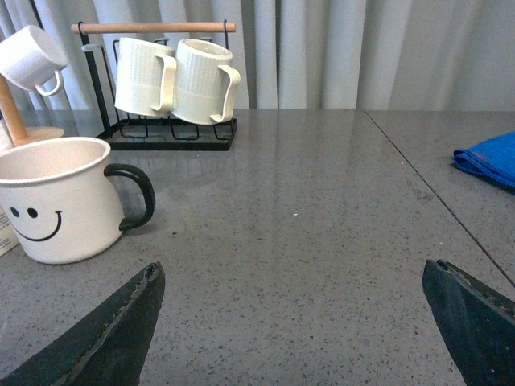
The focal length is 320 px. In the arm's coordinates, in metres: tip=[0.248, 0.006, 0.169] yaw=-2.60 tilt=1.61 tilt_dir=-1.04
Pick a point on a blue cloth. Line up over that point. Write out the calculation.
Blue cloth: at (491, 158)
Spot straight below the gripper: below the image
Error right in the image: about 0.292 m
Error up in the image: about 0.310 m
Image right, in the arm's axes = (cos(yaw), sin(yaw)) = (cos(-2.60), sin(-2.60)) = (-0.857, -0.516)
Image up, in the arm's axes = (-sin(yaw), cos(yaw)) = (0.516, -0.857)
Move = error right * image right + error up * image up = 0.292 * (-0.857, -0.516) + 0.310 * (0.516, -0.857) = (-0.090, -0.416) m
New position = tip + move = (0.248, 0.006) + (-0.090, -0.416) = (0.158, -0.410) m
Length of the move = sqrt((-0.090)^2 + (-0.416)^2) = 0.426 m
Lined up before the move (within 0.02 m)? 0.426 >= 0.02, so no
